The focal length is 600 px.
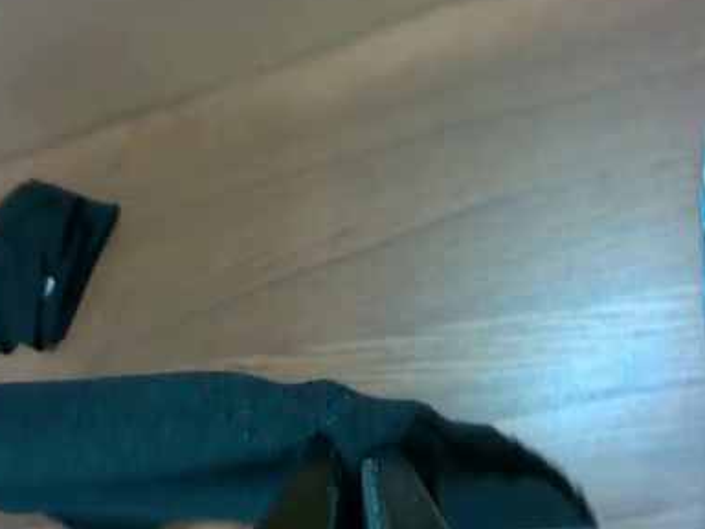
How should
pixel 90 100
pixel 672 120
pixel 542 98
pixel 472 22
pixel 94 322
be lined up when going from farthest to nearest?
pixel 90 100 > pixel 94 322 > pixel 472 22 > pixel 542 98 > pixel 672 120

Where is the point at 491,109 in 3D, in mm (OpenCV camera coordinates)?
(145, -162, 616)

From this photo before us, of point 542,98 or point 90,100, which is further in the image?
point 90,100

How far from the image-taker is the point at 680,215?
0.507 m

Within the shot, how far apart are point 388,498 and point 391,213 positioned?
0.565m

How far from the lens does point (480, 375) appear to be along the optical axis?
0.539 meters

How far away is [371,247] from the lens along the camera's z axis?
62.5 centimetres

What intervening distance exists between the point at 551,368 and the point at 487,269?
108mm

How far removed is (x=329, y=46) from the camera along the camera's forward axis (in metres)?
0.735

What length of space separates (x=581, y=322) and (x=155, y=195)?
550 millimetres

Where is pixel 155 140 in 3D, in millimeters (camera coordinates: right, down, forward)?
(-274, -172, 819)

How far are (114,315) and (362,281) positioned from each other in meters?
0.340

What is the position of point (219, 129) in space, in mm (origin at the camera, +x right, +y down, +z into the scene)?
(-174, -177, 773)

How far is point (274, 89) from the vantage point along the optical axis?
75.4 cm

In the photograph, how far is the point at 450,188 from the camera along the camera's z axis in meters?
0.608

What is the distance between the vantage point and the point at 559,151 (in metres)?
0.571

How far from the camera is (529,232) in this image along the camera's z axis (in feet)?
1.834

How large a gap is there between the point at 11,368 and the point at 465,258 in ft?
2.050

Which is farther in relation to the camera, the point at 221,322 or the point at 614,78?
the point at 221,322

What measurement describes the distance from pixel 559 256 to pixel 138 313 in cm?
49.4

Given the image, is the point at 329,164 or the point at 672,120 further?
the point at 329,164

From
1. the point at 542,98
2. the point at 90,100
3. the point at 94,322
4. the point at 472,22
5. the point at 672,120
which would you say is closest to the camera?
the point at 672,120

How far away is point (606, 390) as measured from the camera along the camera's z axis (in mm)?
492
